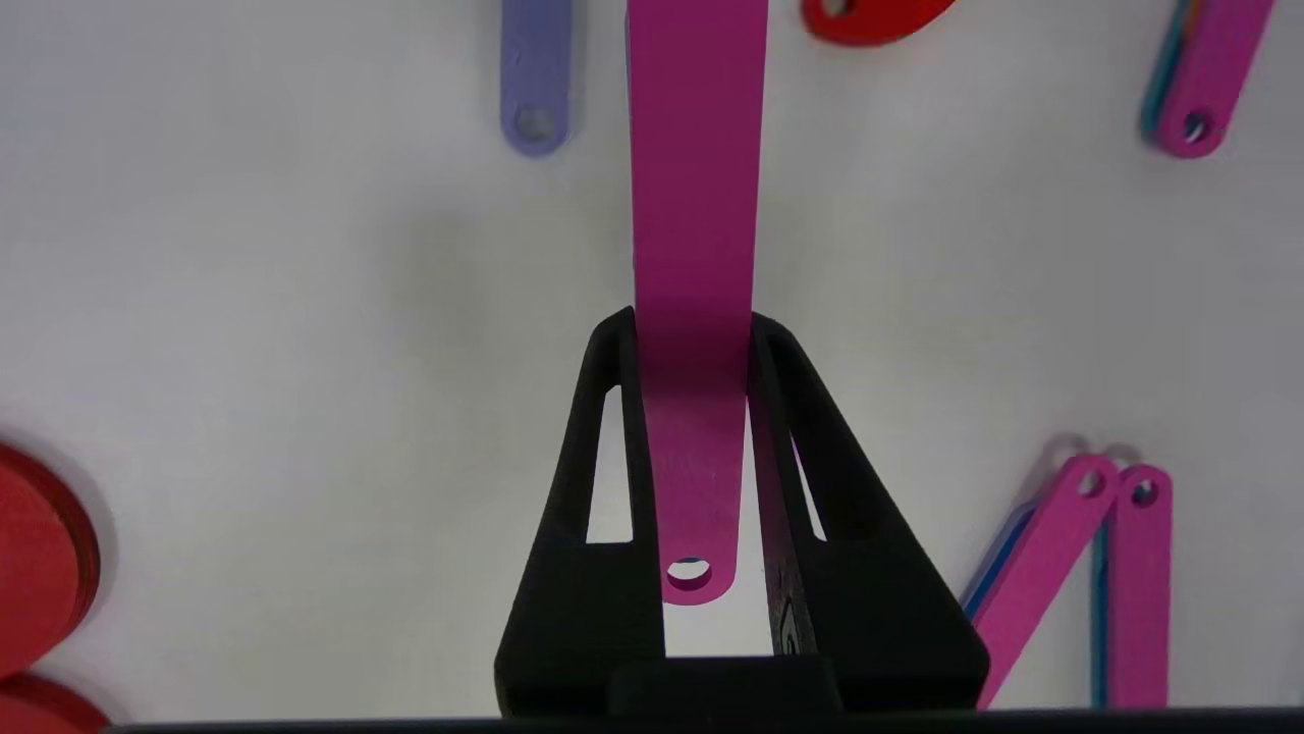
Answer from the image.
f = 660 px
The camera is 19 cm above the table.
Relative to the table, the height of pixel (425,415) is 0 cm.
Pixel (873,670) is 14 cm above the table.
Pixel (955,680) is 14 cm above the table.
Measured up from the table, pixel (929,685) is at 14 cm.
